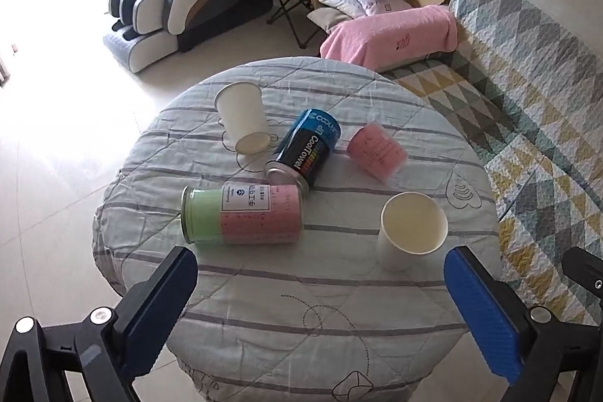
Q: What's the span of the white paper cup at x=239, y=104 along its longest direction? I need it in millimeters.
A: My estimate is 106 mm.
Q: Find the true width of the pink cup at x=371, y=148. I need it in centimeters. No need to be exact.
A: About 7 cm across.
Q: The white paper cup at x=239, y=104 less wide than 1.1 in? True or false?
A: false
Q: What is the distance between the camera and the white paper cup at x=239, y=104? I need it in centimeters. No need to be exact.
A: 42 cm.
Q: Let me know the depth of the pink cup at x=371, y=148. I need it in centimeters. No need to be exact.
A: Close to 41 cm.
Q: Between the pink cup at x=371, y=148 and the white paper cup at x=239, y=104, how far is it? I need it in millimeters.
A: approx 190 mm
